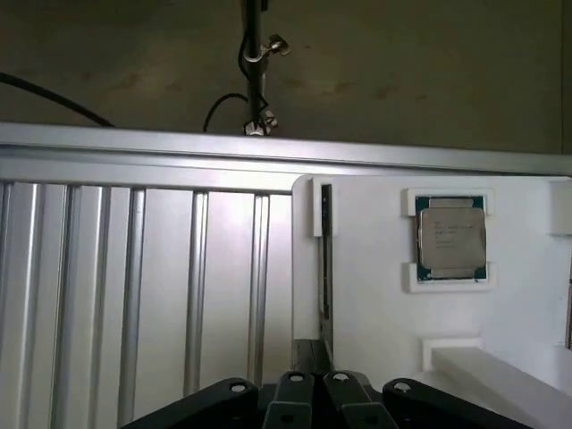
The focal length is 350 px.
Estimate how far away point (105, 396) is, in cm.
21.6
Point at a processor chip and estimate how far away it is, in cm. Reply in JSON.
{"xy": [451, 232], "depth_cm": 21.5}
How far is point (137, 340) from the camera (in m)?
0.22
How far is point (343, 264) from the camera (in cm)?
22.3
